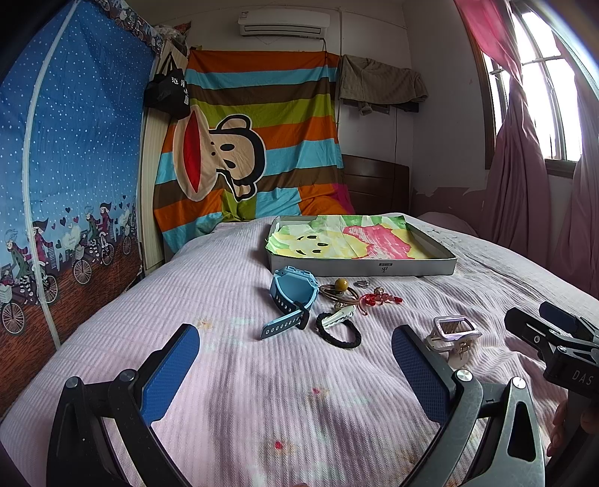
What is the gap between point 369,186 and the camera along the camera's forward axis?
5.683 ft

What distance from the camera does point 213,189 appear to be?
1.268m

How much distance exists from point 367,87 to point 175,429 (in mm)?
2141

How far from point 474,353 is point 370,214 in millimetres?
1713

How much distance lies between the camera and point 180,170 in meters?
1.237

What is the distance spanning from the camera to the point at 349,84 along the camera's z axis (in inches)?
56.28

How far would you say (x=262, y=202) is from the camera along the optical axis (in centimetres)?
137.1

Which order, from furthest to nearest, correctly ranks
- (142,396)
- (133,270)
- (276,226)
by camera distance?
(133,270) > (276,226) > (142,396)

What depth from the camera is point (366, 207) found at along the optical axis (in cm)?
176.9

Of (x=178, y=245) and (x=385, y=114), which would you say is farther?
(x=385, y=114)

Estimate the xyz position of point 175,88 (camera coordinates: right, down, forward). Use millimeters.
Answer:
(-666, -951, 874)

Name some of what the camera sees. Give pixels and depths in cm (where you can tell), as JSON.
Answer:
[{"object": "shallow grey box", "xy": [374, 267], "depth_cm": 34.6}, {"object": "striped monkey cloth", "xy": [255, 150], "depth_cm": 148.4}, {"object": "white clip", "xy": [343, 314], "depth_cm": 25.0}, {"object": "light blue watch", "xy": [290, 296]}, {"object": "red charm", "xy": [376, 299], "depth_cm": 28.7}, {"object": "blue wardrobe cover", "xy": [67, 169]}]

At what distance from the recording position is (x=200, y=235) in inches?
50.29

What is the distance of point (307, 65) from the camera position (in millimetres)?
1409

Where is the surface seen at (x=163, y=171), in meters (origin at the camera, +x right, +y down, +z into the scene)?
(-0.837, -0.568, 1.206)

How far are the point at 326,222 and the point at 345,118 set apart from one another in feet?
5.099

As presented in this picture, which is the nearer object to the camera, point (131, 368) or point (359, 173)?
point (131, 368)

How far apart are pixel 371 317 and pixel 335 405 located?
144mm
